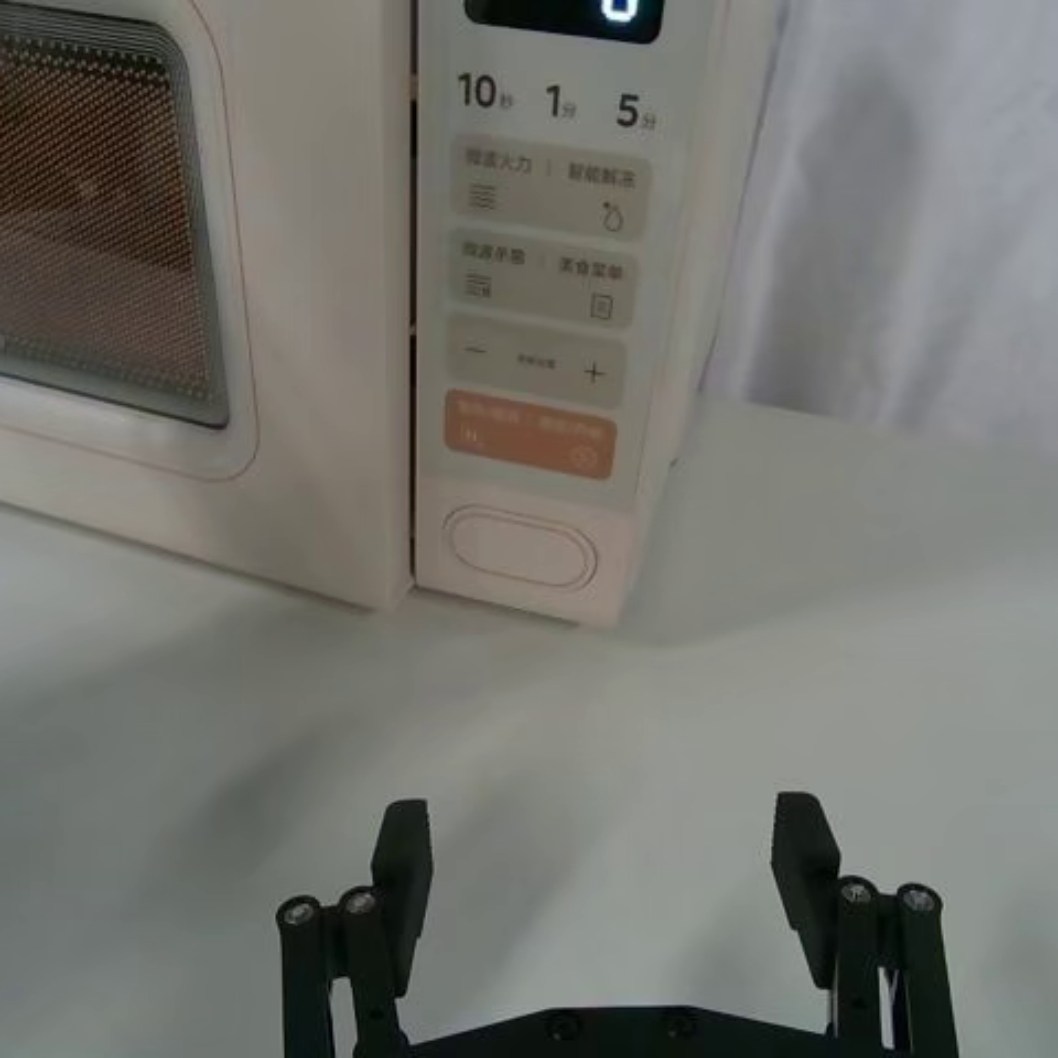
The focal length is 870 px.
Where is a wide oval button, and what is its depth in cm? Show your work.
Pixel: (521, 547)
Edge pixels: (443, 528), (595, 565)
Apparent span = sqrt((595 - 443)**2 + (565 - 528)**2) = 156 px
Actual span ~ 5.8 cm
Depth = focal length * actual span / apparent span = 870 * 5.8 / 156 = 32.3 cm
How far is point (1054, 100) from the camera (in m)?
0.502
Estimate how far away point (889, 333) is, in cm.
58.9
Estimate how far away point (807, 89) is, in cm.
52.5
